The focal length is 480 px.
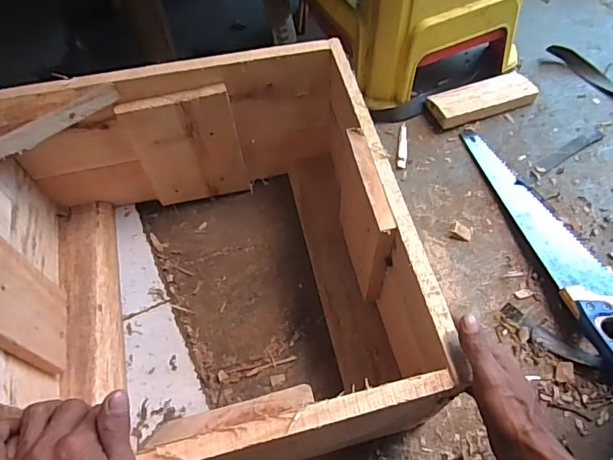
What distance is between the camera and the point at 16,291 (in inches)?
22.51

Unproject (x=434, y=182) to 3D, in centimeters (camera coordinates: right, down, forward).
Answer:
(22.6, -8.0, 82.1)

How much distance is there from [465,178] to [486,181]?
3.7 centimetres

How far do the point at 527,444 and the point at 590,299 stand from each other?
38.1cm

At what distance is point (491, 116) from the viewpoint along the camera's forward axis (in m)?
0.895

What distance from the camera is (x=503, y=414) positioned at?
37.5cm

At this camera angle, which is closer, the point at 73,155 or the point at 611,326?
the point at 611,326

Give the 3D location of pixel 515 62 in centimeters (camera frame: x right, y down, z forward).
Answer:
(42.3, -33.3, 94.7)

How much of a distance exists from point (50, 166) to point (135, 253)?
170 mm

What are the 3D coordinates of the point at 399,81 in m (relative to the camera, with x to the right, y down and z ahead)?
(0.170, -0.263, 0.864)

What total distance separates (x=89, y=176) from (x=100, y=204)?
5.6cm

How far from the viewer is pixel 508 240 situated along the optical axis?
2.476 feet

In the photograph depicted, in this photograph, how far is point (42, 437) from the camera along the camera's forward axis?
1.252 ft

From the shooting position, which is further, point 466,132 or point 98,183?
point 466,132

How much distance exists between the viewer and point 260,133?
75.7 centimetres

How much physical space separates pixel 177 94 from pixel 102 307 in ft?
1.044

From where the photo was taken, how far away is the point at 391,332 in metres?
0.662

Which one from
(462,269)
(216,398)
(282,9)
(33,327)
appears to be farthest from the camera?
(282,9)

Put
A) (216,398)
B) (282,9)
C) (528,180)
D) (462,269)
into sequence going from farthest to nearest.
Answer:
1. (282,9)
2. (528,180)
3. (462,269)
4. (216,398)

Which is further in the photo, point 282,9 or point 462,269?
point 282,9

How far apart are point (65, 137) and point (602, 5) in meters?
1.108

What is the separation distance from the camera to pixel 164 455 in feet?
1.303

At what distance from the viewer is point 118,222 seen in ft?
2.653
